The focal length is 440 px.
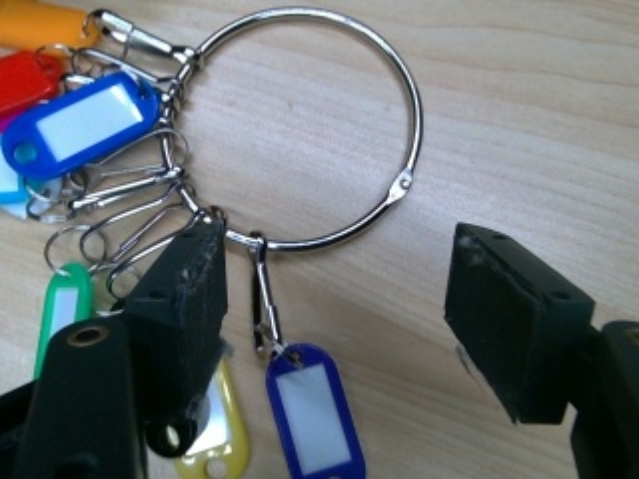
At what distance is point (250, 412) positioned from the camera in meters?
0.129

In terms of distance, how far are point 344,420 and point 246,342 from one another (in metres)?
0.037

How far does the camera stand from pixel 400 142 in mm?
148

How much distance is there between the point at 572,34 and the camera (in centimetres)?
15.9

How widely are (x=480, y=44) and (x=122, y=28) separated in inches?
4.94

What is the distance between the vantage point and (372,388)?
13.2 centimetres

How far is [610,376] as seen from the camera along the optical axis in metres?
0.062

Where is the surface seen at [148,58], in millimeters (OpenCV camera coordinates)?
(-60, -63, 149)

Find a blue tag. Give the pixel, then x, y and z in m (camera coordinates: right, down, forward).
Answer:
[314,410], at (-0.002, 0.050, 0.126)

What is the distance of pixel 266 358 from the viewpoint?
0.130m

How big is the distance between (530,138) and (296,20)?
0.300ft

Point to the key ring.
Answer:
(310,128)

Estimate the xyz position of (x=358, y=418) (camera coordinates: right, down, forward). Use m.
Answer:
(0.011, 0.053, 0.130)

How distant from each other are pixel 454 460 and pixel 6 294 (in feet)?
0.480

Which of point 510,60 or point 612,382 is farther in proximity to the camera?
point 510,60

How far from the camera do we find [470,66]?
6.08 inches

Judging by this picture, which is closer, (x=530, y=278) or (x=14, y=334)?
(x=530, y=278)

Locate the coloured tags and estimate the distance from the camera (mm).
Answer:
[30, 128], 127 mm

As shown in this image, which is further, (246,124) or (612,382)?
(246,124)

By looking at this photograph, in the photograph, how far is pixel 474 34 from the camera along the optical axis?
157 mm
